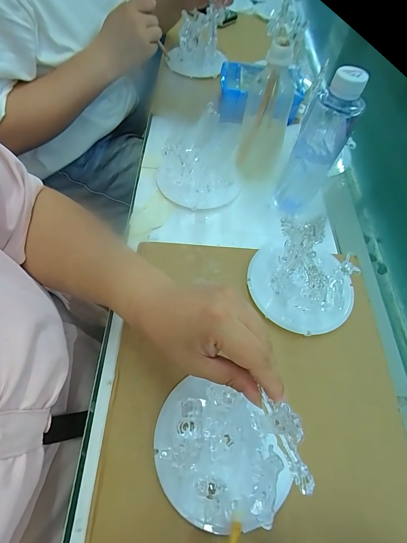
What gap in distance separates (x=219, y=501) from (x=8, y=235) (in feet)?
0.957

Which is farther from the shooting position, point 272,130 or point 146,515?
point 272,130

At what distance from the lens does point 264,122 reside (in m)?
0.398

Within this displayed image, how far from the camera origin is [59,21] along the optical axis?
424 mm

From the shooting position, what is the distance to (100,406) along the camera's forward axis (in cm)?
27.8

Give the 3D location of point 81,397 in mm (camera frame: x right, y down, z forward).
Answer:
(-142, 146, 322)

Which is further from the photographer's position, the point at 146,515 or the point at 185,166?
the point at 185,166

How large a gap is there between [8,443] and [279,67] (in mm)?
436

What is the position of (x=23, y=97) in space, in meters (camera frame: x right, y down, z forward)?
(-0.283, -0.273, 0.436)

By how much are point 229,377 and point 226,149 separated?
1.108 feet

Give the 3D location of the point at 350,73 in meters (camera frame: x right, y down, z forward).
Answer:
(0.146, -0.197, 0.276)

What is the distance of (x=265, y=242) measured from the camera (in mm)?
386

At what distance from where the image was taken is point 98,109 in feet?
1.858

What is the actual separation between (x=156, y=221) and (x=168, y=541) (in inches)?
13.39

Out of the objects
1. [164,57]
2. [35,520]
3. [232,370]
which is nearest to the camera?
[232,370]

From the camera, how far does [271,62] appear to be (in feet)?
1.048

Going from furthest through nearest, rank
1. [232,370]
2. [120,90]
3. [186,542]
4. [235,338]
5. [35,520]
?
[120,90] → [35,520] → [186,542] → [232,370] → [235,338]

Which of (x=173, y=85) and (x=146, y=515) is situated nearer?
(x=146, y=515)

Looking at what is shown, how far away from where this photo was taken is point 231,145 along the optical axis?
415 mm

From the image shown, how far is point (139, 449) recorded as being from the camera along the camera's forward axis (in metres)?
0.263

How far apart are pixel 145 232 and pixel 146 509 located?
0.299 m

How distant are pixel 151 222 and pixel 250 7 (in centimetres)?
82.6

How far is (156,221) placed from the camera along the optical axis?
395 millimetres
